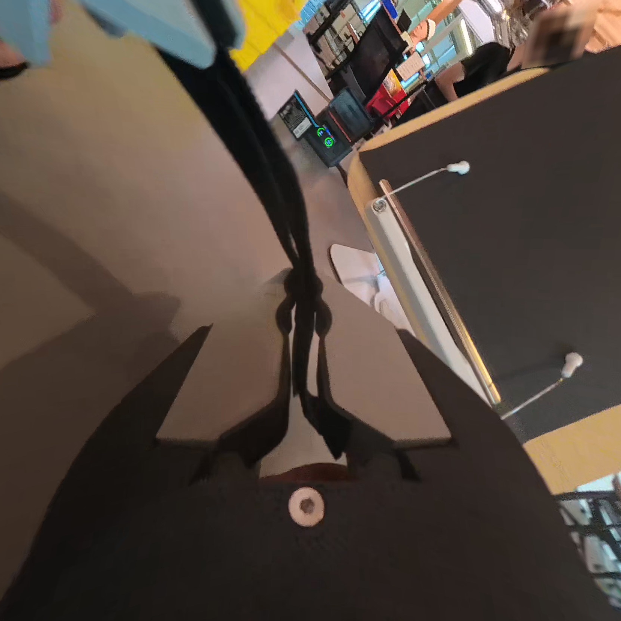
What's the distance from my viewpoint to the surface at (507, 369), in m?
0.253
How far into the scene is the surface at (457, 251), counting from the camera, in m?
0.267
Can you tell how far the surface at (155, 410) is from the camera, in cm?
7.0
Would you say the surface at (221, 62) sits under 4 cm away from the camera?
Nope
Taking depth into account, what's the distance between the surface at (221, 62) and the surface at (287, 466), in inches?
7.9
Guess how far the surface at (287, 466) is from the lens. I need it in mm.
193
